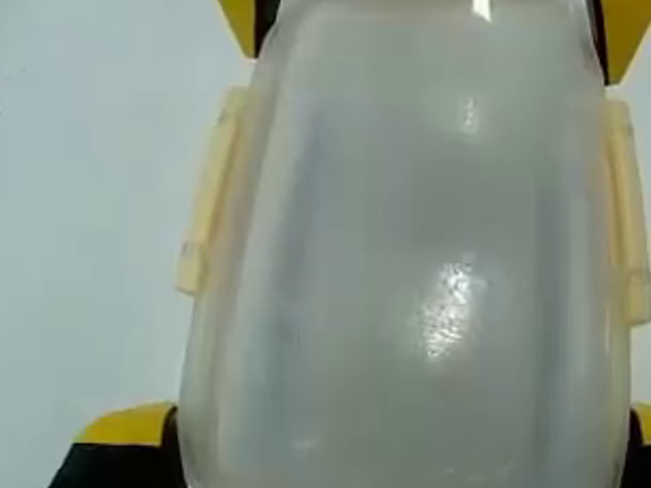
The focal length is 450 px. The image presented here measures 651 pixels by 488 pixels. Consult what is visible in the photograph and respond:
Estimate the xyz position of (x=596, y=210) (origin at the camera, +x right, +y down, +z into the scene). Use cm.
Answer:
(7.3, -0.8, 10.7)

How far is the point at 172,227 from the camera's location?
20.7 cm

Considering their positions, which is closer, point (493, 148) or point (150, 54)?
point (493, 148)

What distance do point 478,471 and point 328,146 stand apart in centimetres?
9.8

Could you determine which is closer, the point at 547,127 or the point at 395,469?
the point at 395,469

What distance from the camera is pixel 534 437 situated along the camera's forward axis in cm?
9.1

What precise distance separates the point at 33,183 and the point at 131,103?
3.40 inches

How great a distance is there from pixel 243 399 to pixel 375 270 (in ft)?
0.16

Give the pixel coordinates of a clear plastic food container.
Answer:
(407, 260)

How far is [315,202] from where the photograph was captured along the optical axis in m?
0.13

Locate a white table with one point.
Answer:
(22, 217)

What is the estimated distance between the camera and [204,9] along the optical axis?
10.10 inches

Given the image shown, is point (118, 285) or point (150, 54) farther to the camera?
point (150, 54)

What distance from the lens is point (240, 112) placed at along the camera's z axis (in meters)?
0.14

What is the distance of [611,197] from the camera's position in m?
0.11

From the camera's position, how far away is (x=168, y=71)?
244mm

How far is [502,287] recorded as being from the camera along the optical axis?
0.11 m

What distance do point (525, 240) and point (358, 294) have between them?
0.149 ft

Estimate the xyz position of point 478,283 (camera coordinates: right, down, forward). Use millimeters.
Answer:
(38, 10, 109)
